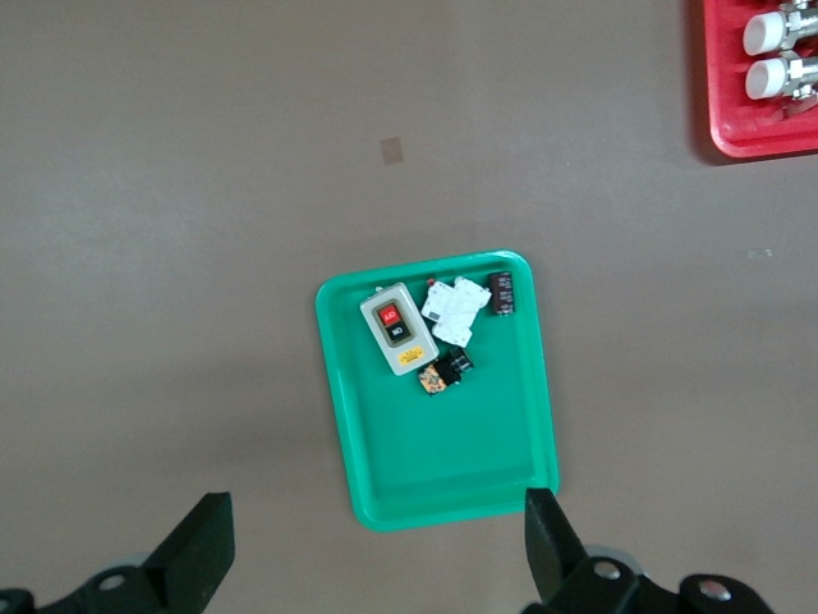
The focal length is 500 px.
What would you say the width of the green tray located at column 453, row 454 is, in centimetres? About 26.4 centimetres across.
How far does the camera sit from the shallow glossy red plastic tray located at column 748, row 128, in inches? Around 23.7 inches.
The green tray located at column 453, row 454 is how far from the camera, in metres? The depth is 0.648 metres.
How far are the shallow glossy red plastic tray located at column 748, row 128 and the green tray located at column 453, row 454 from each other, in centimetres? Estimated: 54.7 centimetres.
